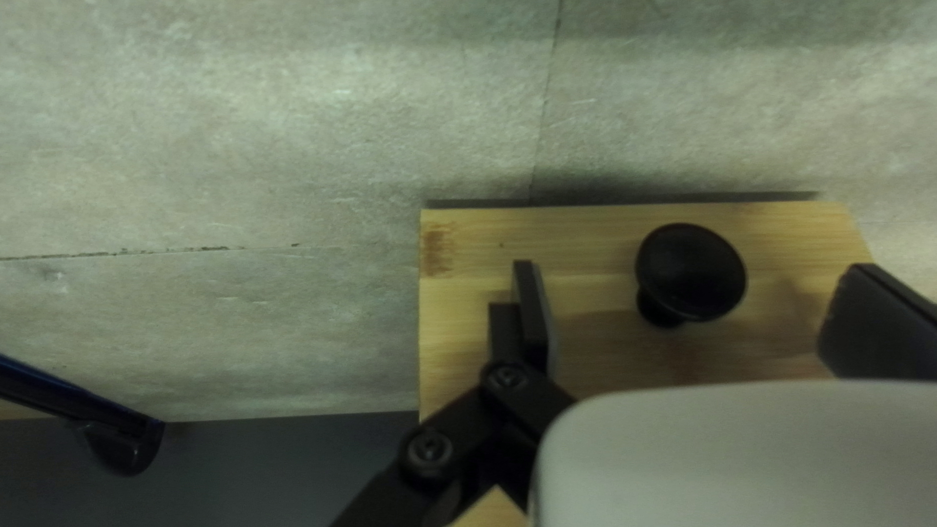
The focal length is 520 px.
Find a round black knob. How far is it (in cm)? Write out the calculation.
Location: (688, 266)
Opposite edges: (637, 277), (745, 272)
Span in the image = √((745 − 637)² + (277 − 272)²) = 108 px
Real span ≈ 3.3 cm
Distance from the camera = focal length × real span / span in the image = 520 × 3.3 / 108 = 15.9 cm
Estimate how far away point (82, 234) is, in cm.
20.2
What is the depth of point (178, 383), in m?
0.378
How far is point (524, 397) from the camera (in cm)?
10.0
